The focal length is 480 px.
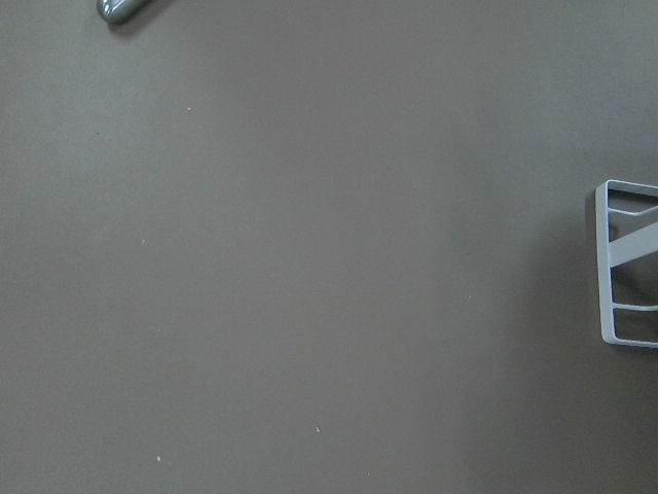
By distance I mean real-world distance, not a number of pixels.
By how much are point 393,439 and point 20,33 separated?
44.6 cm

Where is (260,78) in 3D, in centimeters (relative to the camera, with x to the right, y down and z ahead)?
(-5.9, -14.5, 40.7)

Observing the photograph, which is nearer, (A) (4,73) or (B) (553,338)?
(B) (553,338)

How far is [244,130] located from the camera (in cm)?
39.3

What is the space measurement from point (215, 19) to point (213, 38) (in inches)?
0.80

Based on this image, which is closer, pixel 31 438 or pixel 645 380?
pixel 31 438

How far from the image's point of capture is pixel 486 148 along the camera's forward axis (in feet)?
1.322

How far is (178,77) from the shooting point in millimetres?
401

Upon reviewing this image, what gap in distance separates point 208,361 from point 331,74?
25.7 cm

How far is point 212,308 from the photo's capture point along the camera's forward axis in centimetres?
35.3

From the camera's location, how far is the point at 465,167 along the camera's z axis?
397mm

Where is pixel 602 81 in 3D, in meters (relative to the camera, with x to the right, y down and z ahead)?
(0.246, -0.151, 0.429)

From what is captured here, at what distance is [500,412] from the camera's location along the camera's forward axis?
34.7cm

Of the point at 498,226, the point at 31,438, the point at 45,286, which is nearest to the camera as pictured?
the point at 31,438

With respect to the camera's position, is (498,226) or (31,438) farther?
(498,226)

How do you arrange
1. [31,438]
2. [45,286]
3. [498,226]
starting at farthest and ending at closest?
[498,226], [45,286], [31,438]

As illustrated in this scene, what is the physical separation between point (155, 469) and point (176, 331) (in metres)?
0.092

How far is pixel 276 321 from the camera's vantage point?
1.160ft

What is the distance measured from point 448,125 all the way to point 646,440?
0.285 m

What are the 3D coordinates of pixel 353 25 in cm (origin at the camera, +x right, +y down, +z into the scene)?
(2.1, -20.1, 42.7)

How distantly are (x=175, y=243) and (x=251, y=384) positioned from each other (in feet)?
0.395

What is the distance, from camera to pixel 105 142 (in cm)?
38.2

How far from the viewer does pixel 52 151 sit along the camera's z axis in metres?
0.377
